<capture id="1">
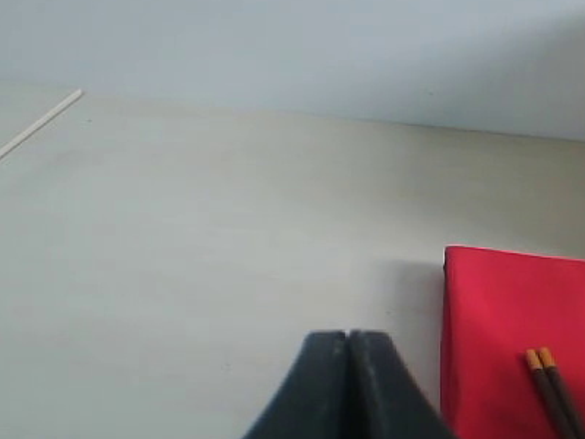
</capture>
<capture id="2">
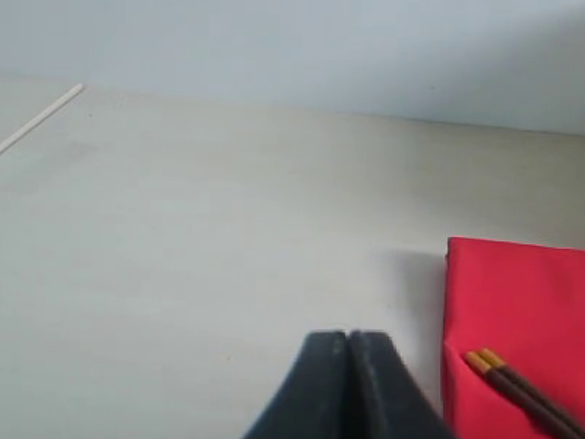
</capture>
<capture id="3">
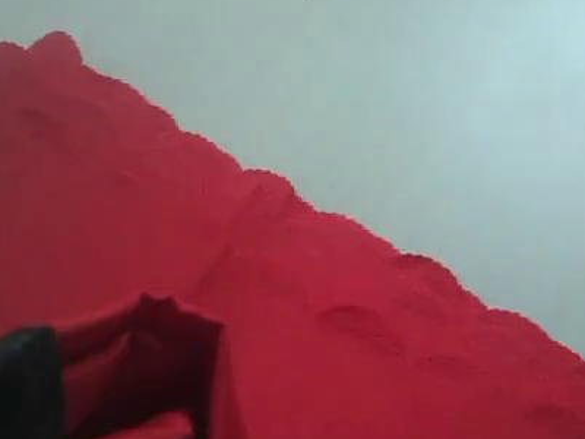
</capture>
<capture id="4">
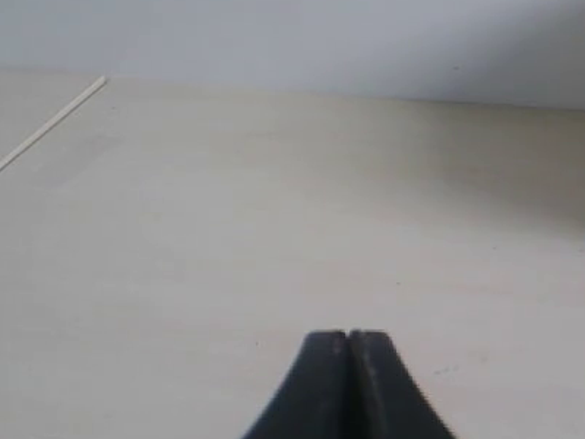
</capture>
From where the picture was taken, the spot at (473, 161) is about five hundred sixty-seven millimetres away.
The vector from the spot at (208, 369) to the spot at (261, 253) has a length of one hundred five millimetres.
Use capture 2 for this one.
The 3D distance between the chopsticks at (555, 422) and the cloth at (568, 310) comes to eighty-eight millimetres.
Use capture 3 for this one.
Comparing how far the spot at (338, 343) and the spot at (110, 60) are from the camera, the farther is the spot at (110, 60).
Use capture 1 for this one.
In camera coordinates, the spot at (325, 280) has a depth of four hundred forty-nine millimetres.
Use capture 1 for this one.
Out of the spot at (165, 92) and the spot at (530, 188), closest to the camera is the spot at (530, 188).
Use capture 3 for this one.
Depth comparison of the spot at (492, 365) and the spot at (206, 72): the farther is the spot at (206, 72).
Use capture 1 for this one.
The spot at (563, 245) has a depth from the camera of four hundred eighty-three millimetres.
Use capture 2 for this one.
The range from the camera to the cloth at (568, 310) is four hundred twelve millimetres.
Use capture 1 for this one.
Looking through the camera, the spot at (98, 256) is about four hundred sixty-eight millimetres away.
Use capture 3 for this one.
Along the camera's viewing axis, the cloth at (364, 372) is two hundred thirty-five millimetres out.
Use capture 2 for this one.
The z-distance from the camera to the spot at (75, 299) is four hundred forty-eight millimetres.
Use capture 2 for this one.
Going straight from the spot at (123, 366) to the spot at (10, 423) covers fifty-nine millimetres.
